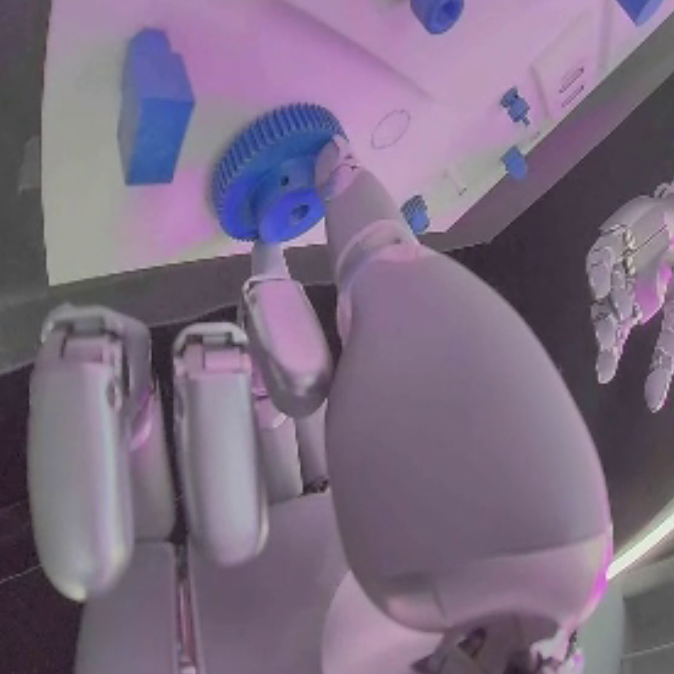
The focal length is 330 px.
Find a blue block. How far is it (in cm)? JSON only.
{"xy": [155, 86], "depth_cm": 5.4}
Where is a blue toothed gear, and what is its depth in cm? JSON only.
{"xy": [264, 184], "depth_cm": 11.4}
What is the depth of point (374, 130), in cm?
15.3
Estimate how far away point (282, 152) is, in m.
0.111
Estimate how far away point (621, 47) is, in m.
0.210
